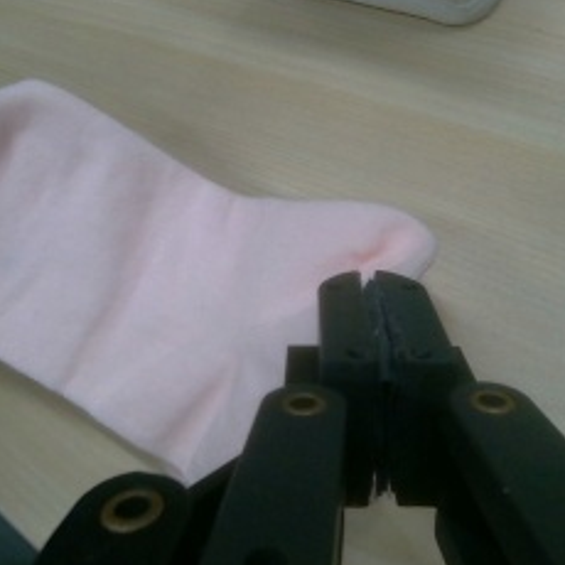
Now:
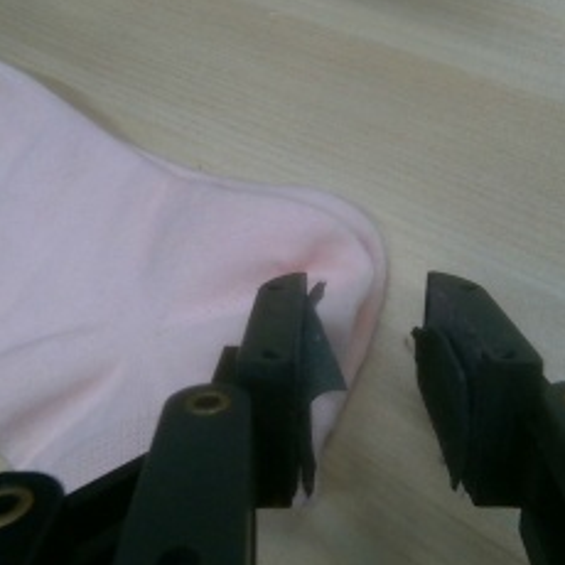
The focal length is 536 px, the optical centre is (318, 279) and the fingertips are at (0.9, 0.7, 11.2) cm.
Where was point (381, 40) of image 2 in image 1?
[417, 108]
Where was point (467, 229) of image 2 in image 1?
[498, 266]
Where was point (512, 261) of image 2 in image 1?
[535, 292]
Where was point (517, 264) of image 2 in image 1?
[540, 294]
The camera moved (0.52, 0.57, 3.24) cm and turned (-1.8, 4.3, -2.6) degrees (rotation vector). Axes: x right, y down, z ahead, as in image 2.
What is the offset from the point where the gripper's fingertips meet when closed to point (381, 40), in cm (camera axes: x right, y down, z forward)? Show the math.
Same point in image 1: (417, 108)
Lens distortion: small
Corrected for the turn = (417, 108) rotated by (1.8, -4.3, 2.6) degrees = (385, 95)
Parallax in y = 95 - 40 = 55 px
Pixels from centre = 95 - 279 = -184 px
Depth = (focal length * move down - pixels from centre * move ahead) / parallax = (536 * 0.57 - (-184) * 3.24) / 55 = (305.52 - (-596.16)) / 55 = 901.68 / 55 = 16.4 cm
Right of the camera = (x - centre x) * depth / focal length = (381 - 318) * 16.4 / 536 = 1.9 cm
Down from the camera = (y - centre y) * depth / focal length = (40 - 279) * 16.4 / 536 = -7.3 cm
From the fingertips = (right, down, depth) - fingertips = (1.9, -7.3, 16.4) - (0.9, 0.7, 11.2) = (1.0, -8.0, 5.2) cm
Is that point where the fingertips would close? no
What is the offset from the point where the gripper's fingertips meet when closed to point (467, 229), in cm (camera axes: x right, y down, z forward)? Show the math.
Same point in image 1: (498, 266)
Lens distortion: small
Corrected for the turn = (498, 266) rotated by (1.8, -4.3, 2.6) degrees = (455, 257)
Parallax in y = 257 - 229 = 28 px
Pixels from centre = 257 - 279 = -22 px
Depth = (focal length * move down - pixels from centre * move ahead) / parallax = (536 * 0.57 - (-22) * 3.24) / 28 = (305.52 - (-71.28)) / 28 = 376.8 / 28 = 13.5 cm
Right of the camera = (x - centre x) * depth / focal length = (467 - 318) * 13.5 / 536 = 3.8 cm
Down from the camera = (y - centre y) * depth / focal length = (229 - 279) * 13.5 / 536 = -1.3 cm
From the fingertips = (right, down, depth) - fingertips = (3.8, -1.3, 13.5) - (0.9, 0.7, 11.2) = (2.9, -2.0, 2.3) cm
Is that point where the fingertips would close? no
